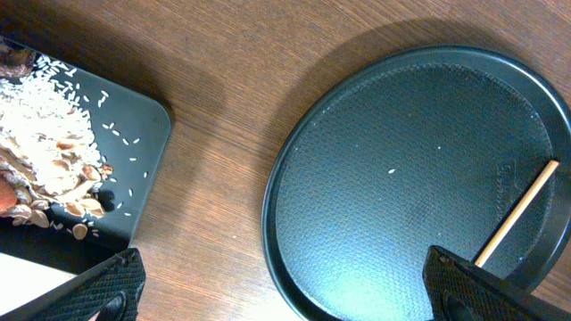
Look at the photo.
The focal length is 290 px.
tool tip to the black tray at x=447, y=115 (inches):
11
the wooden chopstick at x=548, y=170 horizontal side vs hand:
right
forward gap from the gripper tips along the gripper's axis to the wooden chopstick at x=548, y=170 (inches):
9
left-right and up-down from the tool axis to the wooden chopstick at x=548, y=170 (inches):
12 to the right / 3 down
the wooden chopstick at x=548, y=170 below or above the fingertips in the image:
above
